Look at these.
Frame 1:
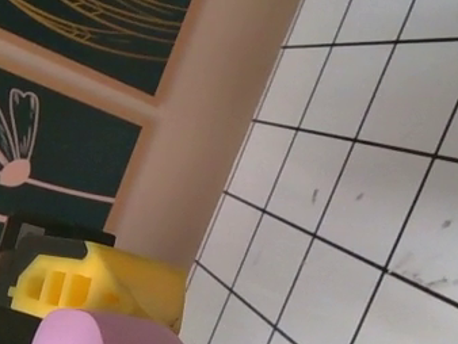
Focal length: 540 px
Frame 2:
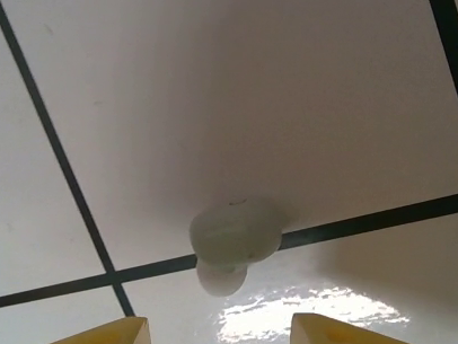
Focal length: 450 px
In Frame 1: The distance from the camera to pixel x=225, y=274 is 63.9 centimetres.
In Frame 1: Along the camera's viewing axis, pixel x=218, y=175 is 73.9 centimetres out.
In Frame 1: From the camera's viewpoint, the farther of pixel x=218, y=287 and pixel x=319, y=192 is pixel x=218, y=287.
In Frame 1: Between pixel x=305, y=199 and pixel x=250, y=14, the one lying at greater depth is pixel x=250, y=14.
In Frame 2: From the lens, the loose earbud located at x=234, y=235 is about 10.1 centimetres away.
